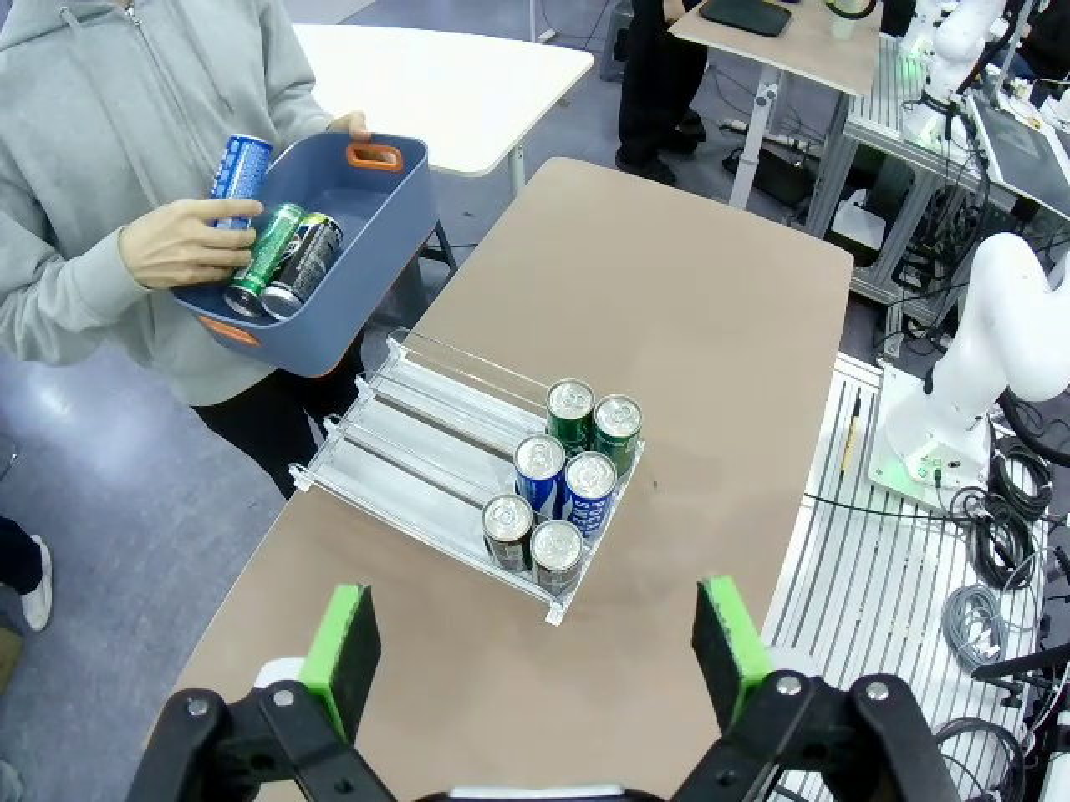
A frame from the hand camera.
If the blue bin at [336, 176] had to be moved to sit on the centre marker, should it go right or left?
right

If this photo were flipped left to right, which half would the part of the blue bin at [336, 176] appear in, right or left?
right

